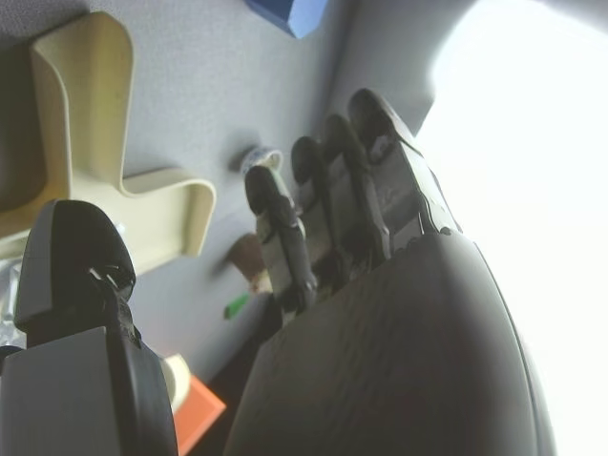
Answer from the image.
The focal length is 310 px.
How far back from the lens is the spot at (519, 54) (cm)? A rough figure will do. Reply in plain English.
It's about 21cm away.
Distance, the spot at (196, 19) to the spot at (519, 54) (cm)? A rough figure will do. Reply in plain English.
Close to 21cm.
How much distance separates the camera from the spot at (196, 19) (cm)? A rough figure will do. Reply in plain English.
The camera is 17cm from the spot at (196, 19).
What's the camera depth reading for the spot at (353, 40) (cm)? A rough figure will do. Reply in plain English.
I'd estimate 29cm.
